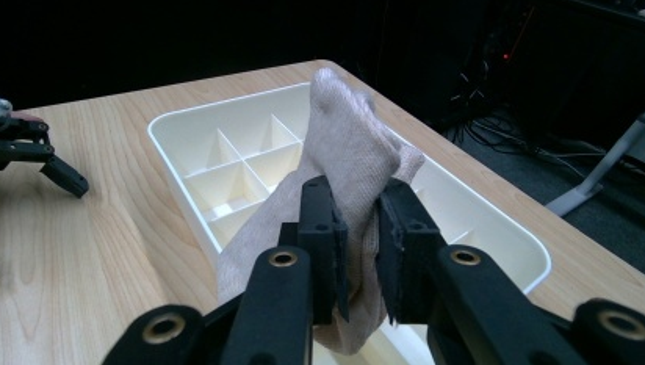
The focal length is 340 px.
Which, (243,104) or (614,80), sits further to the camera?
(614,80)

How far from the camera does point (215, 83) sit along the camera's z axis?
51.3 cm

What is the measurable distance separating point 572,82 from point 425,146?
1.38m

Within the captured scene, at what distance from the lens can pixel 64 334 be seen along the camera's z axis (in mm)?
235

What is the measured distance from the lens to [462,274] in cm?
6.0

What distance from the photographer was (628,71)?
1478 mm

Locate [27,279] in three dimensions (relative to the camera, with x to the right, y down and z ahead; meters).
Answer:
(-0.226, 0.075, 0.261)

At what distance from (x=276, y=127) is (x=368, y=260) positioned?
301 millimetres

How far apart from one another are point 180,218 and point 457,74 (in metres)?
1.45

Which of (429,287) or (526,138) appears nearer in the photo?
(429,287)

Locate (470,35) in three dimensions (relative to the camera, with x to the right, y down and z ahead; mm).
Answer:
(592, -590, 1348)

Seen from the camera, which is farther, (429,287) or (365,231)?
(365,231)

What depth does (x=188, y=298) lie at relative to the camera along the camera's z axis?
10.41 inches

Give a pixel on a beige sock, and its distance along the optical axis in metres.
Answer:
(345, 157), 0.094 metres

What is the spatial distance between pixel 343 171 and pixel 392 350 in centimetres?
16.5

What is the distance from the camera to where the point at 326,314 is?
0.07 m

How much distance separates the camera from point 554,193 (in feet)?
4.79

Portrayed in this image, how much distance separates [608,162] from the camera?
129.8 centimetres
